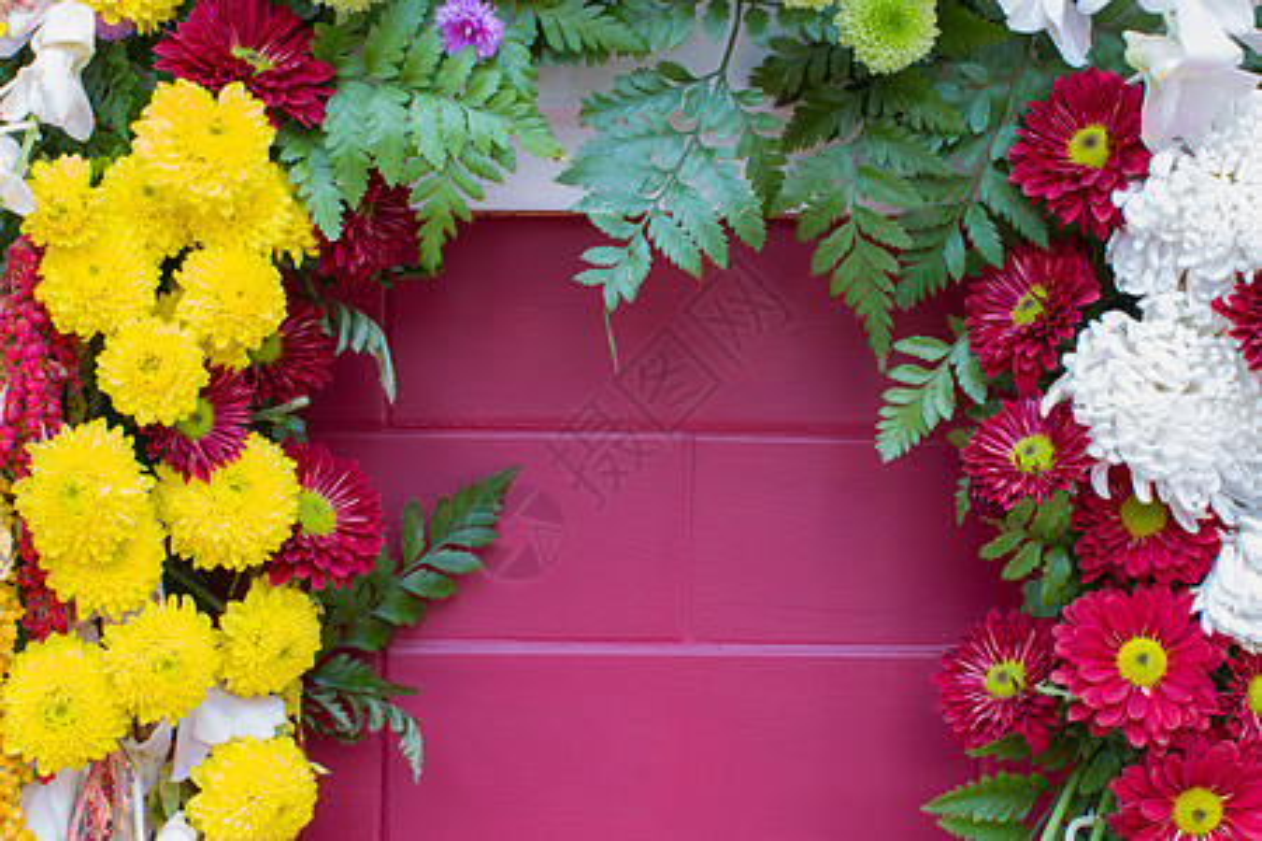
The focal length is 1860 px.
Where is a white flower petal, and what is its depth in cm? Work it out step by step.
Location: (222, 724)
Opposite edges: (175, 755), (279, 699)
Span in the image = sqrt((279 - 175)**2 + (755 - 699)**2) = 118 px
True span ~ 5.1 cm
Depth = focal length * true span / span in the image = 1860 * 5.1 / 118 = 80.4 cm
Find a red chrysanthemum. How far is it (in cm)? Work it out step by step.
Location: (1081, 149)
Opposite edges: (1064, 222), (1097, 68)
Span in the image = sqrt((1097 - 1064)**2 + (222 - 68)**2) = 157 px
True span ~ 6.6 cm
Depth = focal length * true span / span in the image = 1860 * 6.6 / 157 = 78.2 cm
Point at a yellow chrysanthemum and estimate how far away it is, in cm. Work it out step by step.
Location: (231, 508)
Opposite edges: (172, 536), (295, 477)
Span in the image = sqrt((295 - 172)**2 + (536 - 477)**2) = 136 px
True span ~ 5.7 cm
Depth = focal length * true span / span in the image = 1860 * 5.7 / 136 = 78.0 cm
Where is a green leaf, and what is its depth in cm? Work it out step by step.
Location: (991, 797)
Opposite edges: (921, 808), (1044, 789)
Span in the image = sqrt((1044 - 921)**2 + (808 - 789)**2) = 124 px
True span ~ 5.6 cm
Depth = focal length * true span / span in the image = 1860 * 5.6 / 124 = 84.0 cm
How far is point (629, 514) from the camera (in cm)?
89.3
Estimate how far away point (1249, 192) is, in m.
0.753
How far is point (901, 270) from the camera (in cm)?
82.6
